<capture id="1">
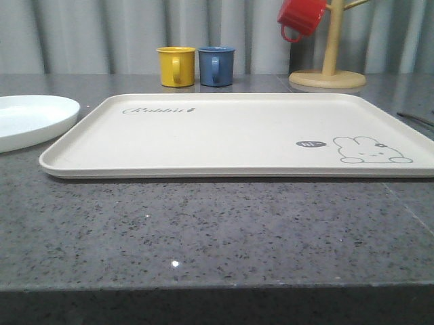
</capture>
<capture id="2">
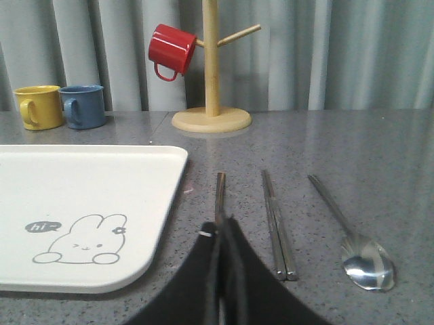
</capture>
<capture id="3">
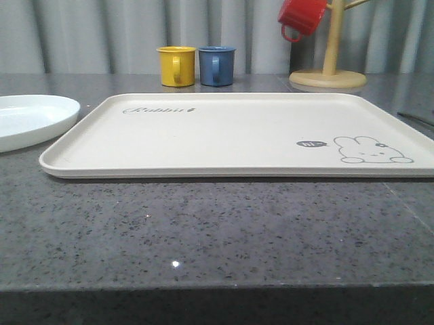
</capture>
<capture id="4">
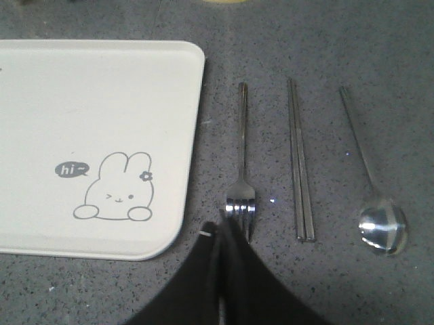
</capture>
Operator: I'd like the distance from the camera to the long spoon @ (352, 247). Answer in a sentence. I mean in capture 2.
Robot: It's about 10.7 inches away.
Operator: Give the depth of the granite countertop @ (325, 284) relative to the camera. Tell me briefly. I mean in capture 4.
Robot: Approximately 9.7 inches.
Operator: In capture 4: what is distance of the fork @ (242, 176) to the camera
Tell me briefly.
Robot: Approximately 11.8 inches.
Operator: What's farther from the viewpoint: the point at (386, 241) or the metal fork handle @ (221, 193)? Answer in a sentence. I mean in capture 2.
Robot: The metal fork handle @ (221, 193) lies farther out.
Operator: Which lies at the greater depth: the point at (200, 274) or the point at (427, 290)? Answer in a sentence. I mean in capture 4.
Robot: The point at (427, 290) is further.
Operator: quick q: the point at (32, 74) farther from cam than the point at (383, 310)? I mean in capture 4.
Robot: Yes.
